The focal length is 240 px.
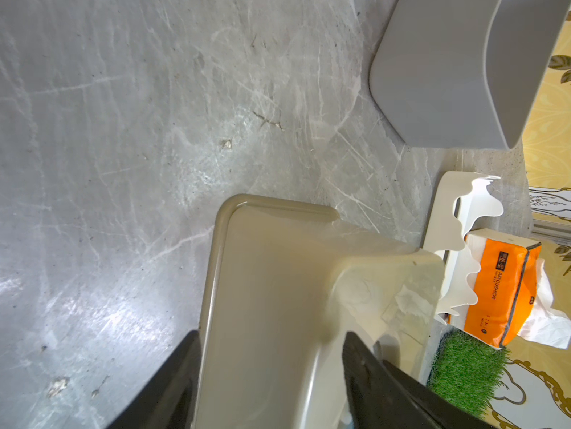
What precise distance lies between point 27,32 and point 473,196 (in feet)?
1.593

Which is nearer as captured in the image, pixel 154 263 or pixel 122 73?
pixel 122 73

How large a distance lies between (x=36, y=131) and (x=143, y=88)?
5.2cm

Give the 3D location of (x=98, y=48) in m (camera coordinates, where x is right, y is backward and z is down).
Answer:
(-0.092, -0.110, -0.076)

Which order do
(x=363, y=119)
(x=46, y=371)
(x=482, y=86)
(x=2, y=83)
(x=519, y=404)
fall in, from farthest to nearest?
(x=519, y=404) → (x=363, y=119) → (x=482, y=86) → (x=46, y=371) → (x=2, y=83)

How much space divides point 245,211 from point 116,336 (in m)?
0.106

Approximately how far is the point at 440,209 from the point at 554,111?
0.394m

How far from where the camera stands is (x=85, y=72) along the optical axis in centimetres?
10.9

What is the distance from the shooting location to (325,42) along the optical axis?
0.621 feet

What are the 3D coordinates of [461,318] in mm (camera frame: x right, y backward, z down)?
(294, -436, 163)

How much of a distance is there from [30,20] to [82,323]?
0.459 ft

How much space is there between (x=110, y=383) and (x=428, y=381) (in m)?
0.526

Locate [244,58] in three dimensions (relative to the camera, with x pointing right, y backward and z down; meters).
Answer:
(-0.027, -0.154, -0.095)

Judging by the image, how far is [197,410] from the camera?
0.179 m

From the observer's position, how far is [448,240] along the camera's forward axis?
12.86 inches

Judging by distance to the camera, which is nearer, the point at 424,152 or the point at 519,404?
the point at 424,152

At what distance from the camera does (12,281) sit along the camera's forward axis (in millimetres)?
109

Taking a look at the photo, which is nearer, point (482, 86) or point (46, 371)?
point (46, 371)

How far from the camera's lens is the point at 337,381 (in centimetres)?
11.5

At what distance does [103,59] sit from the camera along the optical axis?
0.368ft

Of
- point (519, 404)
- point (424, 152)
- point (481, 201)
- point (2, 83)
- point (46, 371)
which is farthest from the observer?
point (519, 404)

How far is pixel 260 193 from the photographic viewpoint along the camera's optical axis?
0.595 feet

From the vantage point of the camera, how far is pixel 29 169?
0.104 m
